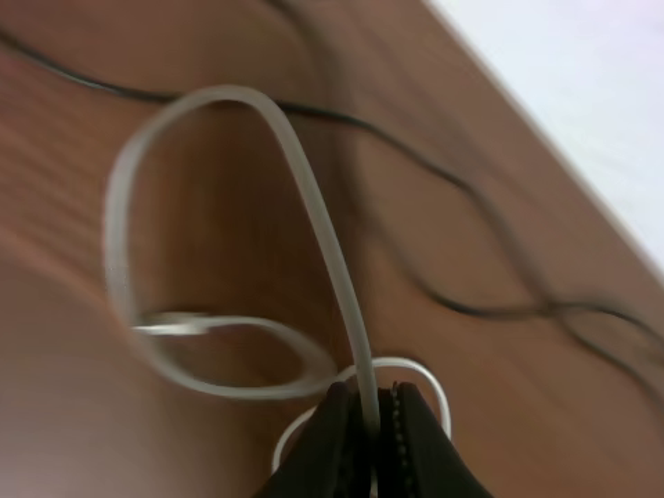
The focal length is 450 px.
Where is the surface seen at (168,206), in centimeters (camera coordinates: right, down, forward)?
(-8.8, -2.3, 25.4)

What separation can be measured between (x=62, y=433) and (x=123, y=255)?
8.5 cm

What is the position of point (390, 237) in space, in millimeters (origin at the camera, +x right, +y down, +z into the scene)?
(42, -8, 311)

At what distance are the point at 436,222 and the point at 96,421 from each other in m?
0.24

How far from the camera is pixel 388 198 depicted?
1.043 ft

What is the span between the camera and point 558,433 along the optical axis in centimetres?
33.5

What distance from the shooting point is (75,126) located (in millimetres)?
244

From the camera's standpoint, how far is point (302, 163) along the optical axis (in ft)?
0.94

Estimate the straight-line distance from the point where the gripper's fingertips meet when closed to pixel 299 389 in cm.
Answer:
17.4

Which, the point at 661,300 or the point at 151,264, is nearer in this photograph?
the point at 151,264

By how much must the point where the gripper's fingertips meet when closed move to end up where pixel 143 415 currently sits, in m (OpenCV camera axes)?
(-0.099, 0.047, 0.131)

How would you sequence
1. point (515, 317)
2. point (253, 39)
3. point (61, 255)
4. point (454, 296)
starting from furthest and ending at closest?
point (515, 317) > point (454, 296) > point (253, 39) > point (61, 255)

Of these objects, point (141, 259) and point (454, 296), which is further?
point (454, 296)

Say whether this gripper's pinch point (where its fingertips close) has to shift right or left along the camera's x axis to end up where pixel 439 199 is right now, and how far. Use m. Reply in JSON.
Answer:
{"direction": "right", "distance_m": 0.074}

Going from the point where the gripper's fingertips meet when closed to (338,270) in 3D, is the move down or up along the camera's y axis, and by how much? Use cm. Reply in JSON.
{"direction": "up", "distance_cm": 2.1}

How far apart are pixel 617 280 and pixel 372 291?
0.914 ft

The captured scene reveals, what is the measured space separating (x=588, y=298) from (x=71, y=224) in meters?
0.40

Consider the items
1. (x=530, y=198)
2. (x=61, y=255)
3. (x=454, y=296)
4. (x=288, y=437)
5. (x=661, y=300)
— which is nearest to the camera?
(x=61, y=255)

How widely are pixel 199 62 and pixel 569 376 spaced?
14.22 inches

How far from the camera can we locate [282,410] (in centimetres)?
25.3

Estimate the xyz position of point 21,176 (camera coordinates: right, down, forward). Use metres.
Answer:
(-0.148, -0.035, 0.229)

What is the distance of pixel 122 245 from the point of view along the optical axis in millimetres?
240

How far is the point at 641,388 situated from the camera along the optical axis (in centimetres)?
39.1

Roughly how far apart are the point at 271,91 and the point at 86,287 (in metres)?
0.16

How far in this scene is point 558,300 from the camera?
369 mm

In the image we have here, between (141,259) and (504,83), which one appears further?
(504,83)

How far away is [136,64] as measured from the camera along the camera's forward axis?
26.6 cm
